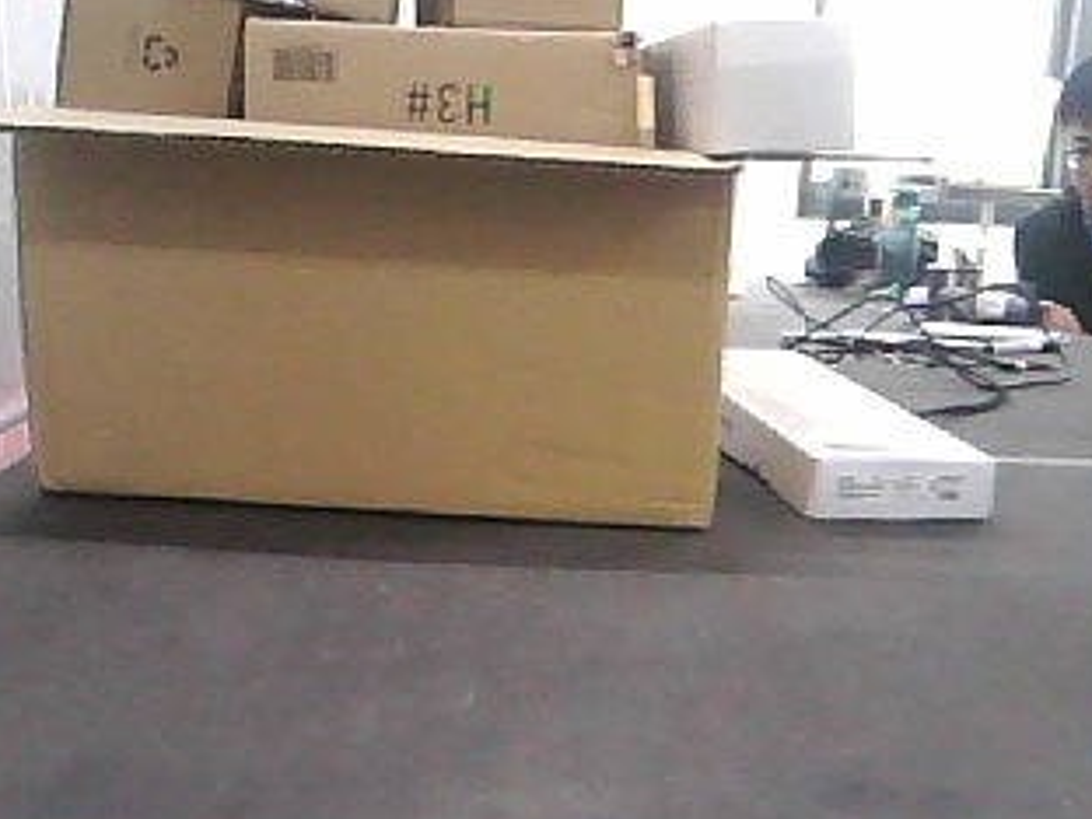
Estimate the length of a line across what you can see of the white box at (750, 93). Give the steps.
True span ≈ 7.2 cm
Endpoints: (750, 22), (750, 152)
Span in the image = 152 - 22 = 130 px
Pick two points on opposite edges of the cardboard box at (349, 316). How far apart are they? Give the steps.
True span ≈ 44.4 cm
Endpoints: (22, 297), (717, 339)
Span in the image = √((717 - 22)² + (339 - 297)²) = 696 px
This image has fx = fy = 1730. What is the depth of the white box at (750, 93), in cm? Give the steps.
Depth = focal length × true span / span in the image = 1730 × 7.2 / 130 = 95.8 cm
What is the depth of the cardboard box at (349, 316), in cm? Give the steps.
Depth = focal length × true span / span in the image = 1730 × 44.4 / 696 = 110.4 cm
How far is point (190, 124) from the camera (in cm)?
104.5
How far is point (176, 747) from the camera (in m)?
0.723
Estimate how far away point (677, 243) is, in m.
1.110
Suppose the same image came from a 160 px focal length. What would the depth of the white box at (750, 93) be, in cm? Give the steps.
Depth = focal length × true span / span in the image = 160 × 7.2 / 130 = 8.9 cm
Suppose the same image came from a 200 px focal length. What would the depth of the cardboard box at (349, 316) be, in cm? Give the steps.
Depth = focal length × true span / span in the image = 200 × 44.4 / 696 = 12.8 cm
